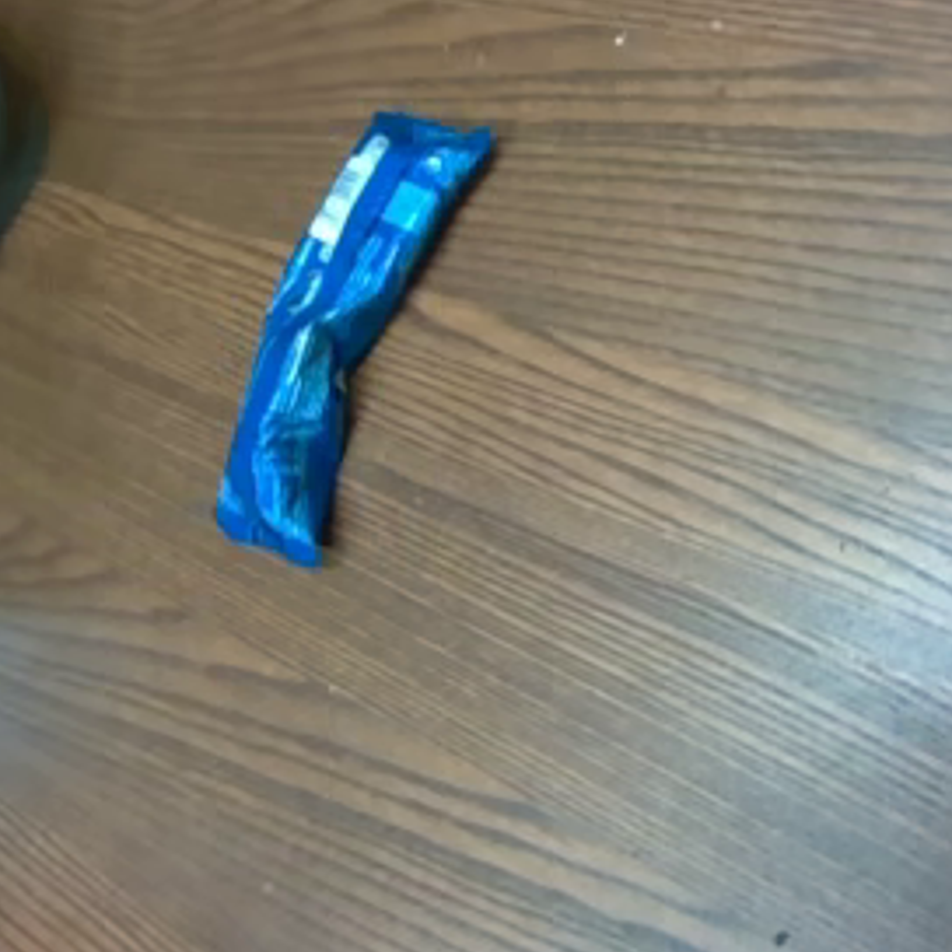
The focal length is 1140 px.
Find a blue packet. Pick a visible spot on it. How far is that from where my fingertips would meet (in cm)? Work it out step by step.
Where the fingertips would meet: pixel (428, 832), depth ≈ 9.5 cm
Blue packet: pixel (414, 162), depth ≈ 44.6 cm
Ahead = object depth − fingertip depth = 44.6 − 9.5 = 35.1 cm
Right of the fingertips ≈ -0.6 cm
Down from the fingertips ≈ -13.4 cm
Distance = √(ahead² + right² + down²) = √(35.1² + (-0.6)² + (-13.4)²) = 37.6 cm
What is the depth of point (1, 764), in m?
0.54
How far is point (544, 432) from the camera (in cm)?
42.7
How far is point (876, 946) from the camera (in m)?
0.34
